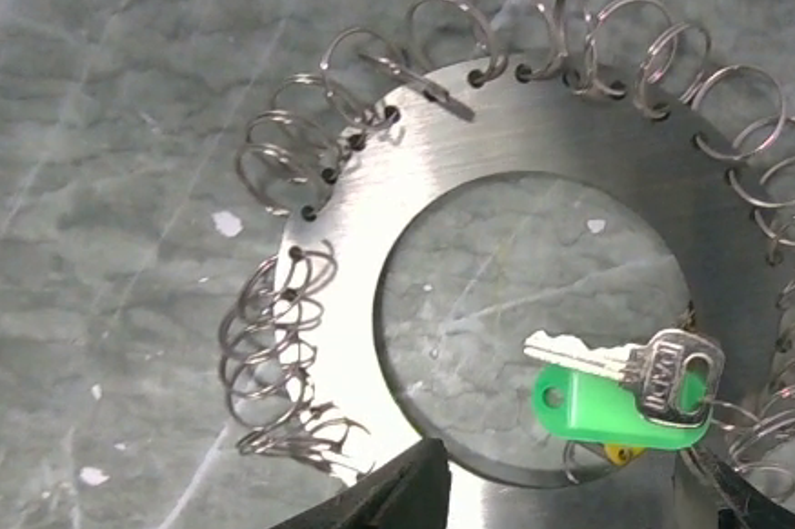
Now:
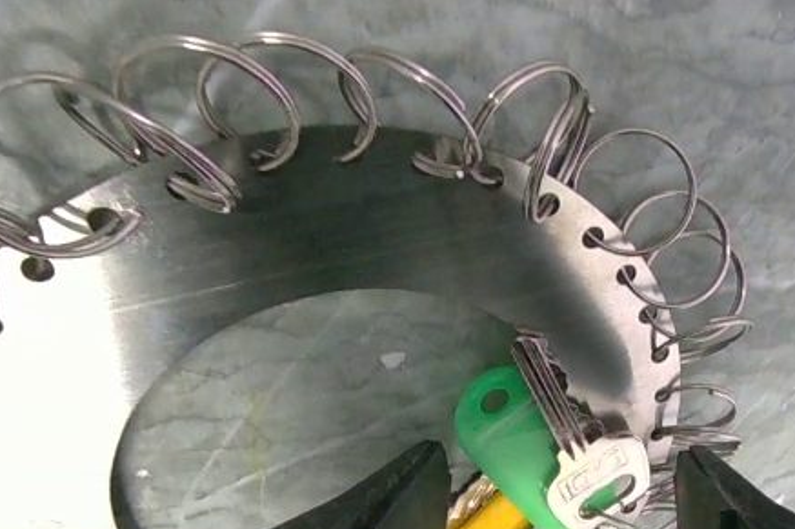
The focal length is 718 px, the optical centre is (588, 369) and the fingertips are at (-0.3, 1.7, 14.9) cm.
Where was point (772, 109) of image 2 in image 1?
out of view
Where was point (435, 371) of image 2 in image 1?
[627, 241]
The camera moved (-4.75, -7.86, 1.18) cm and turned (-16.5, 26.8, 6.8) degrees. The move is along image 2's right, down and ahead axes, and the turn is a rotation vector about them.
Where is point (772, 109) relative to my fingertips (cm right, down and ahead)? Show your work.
Match in image 1: out of view, so can't triangulate
Depth by eye ≈ 13.7 cm
Right of the camera = (x - centre x) * depth / focal length = (772 - 588) * 13.7 / 718 = 3.5 cm
Down from the camera = (y - centre y) * depth / focal length = (109 - 369) * 13.7 / 718 = -5.0 cm
Offset = (right, down, depth) - fingertips = (3.5, -5.0, 13.7) - (-0.3, 1.7, 14.9) = (3.8, -6.7, -1.2) cm
Would closing now pinch that exact spot? no
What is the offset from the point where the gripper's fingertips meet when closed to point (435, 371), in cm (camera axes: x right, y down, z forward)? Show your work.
Match in image 1: (627, 241)
Lens distortion: small
Without the rotation = (627, 241) rotated by (16.5, -26.8, -6.8) degrees = (221, -2)
Disparity in y = -2 - 371 = -373 px
Pixels from centre = -2 - 369 = -371 px
Depth = (focal length * move down - pixels from centre * move ahead) / disparity = (718 * (-7.86) - (-371) * 1.18) / (-373) = (-5643.48 - (-437.78)) / (-373) = -5205.7 / (-373) = 14.0 cm
Right of the camera = (x - centre x) * depth / focal length = (435 - 588) * 14.0 / 718 = -3.0 cm
Down from the camera = (y - centre y) * depth / focal length = (371 - 369) * 14.0 / 718 = 0.0 cm
Offset = (right, down, depth) - fingertips = (-3.0, 0.0, 14.0) - (-0.3, 1.7, 14.9) = (-2.7, -1.7, -0.9) cm
Would closing now pinch that exact spot? no
